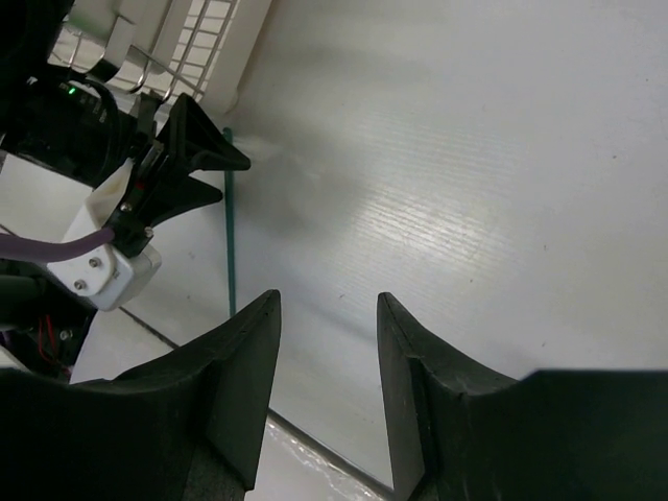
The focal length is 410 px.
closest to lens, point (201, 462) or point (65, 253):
point (201, 462)
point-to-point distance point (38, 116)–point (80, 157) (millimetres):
29
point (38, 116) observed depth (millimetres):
229
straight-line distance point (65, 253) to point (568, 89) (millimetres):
321
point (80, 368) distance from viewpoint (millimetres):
438
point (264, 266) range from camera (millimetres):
357
